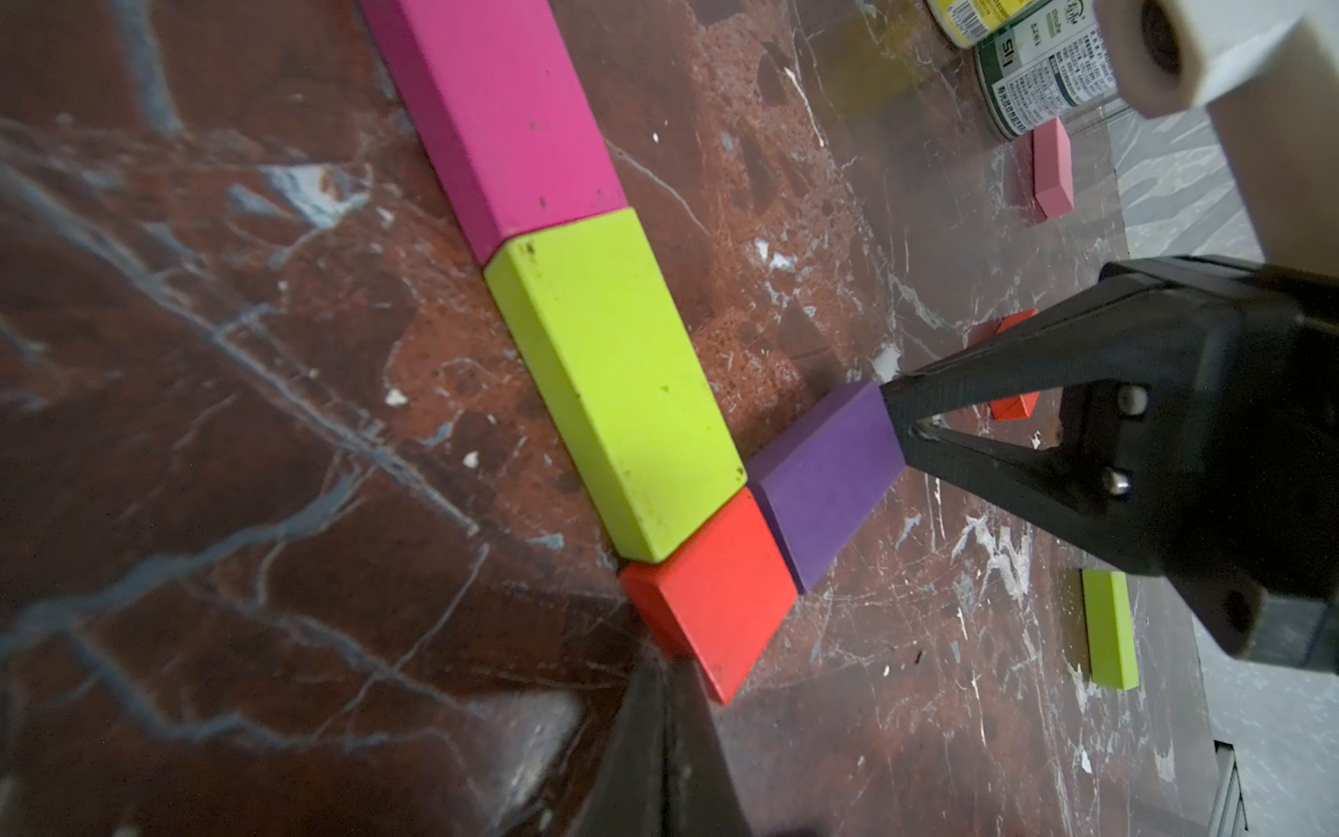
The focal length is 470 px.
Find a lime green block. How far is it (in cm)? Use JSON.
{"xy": [579, 289], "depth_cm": 8.4}
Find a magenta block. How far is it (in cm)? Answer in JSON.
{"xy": [476, 56], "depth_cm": 7.8}
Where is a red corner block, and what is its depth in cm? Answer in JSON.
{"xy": [713, 600], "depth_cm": 9.4}
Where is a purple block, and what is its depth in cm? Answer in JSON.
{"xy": [825, 472], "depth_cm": 12.1}
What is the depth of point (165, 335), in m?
0.063
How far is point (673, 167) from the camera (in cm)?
12.3
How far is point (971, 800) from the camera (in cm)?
17.4
